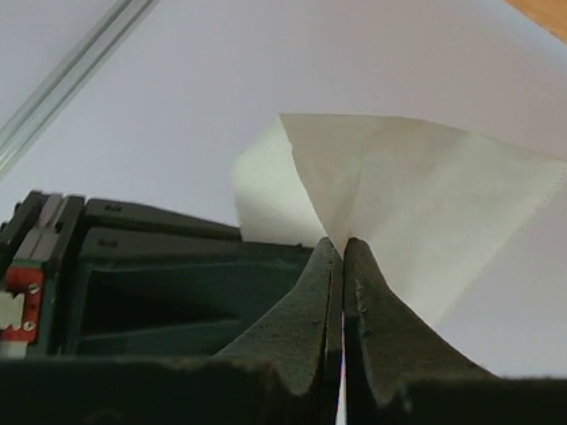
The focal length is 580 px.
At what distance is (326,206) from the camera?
0.142 m

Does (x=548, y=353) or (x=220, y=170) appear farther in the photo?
(x=220, y=170)

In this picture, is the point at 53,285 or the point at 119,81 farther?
the point at 119,81

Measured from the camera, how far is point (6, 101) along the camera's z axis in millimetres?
800

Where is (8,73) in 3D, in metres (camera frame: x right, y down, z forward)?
(-0.348, -0.179, 0.774)

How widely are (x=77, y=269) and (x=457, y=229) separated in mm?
102

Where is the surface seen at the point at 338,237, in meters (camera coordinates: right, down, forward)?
(0.014, 0.006, 0.141)

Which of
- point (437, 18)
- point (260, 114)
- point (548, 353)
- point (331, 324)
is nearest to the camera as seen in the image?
point (331, 324)

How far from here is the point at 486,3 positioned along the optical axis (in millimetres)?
668

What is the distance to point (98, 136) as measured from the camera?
0.810 metres

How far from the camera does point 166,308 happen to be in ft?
0.568

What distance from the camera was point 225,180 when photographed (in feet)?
2.451

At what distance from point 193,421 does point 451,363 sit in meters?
0.052

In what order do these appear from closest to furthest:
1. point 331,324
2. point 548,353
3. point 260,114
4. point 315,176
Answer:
1. point 331,324
2. point 315,176
3. point 548,353
4. point 260,114

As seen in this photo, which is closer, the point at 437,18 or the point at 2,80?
the point at 437,18

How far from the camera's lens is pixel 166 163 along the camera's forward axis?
775 millimetres

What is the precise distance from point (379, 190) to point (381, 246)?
15 mm

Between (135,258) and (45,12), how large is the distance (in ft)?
2.241

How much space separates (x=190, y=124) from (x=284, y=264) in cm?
62.4

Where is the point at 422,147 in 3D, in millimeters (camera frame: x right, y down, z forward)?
(37, -18, 153)

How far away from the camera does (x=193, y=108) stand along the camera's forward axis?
30.50 inches

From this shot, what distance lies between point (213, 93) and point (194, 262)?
2.060ft

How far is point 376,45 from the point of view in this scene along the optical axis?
71.0cm
